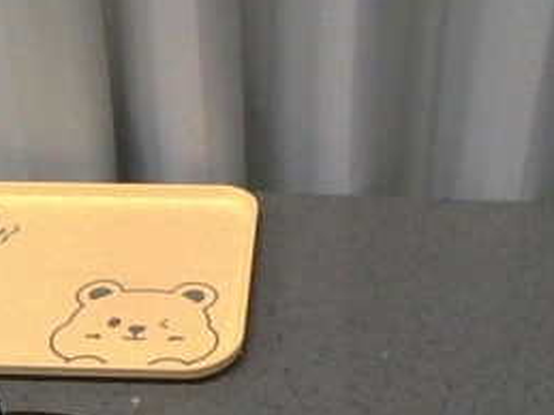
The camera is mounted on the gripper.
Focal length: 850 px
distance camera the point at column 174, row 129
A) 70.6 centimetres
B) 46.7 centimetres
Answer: A
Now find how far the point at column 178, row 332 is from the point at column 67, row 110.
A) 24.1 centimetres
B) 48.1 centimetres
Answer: A
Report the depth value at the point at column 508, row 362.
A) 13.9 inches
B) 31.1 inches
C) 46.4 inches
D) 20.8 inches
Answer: D
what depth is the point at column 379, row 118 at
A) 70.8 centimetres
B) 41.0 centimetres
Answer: A
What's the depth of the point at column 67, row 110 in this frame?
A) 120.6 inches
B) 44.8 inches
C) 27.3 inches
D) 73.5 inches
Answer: C
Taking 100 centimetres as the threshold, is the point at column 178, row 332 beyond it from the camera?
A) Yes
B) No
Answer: B
